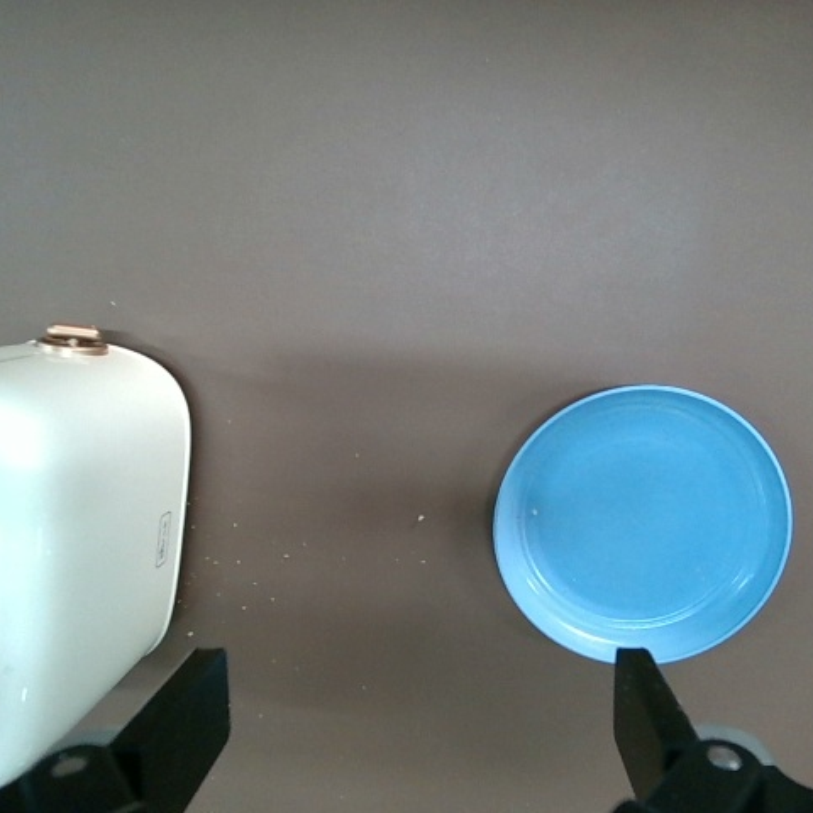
Is the toaster farther from the camera or closer to it than the blue plate @ (641,524)?
closer
Consider the toaster. Is the blue plate @ (641,524) to its right or its left in the image?
right
Quick question: up or down in the image to get the gripper closer to the toaster?
up
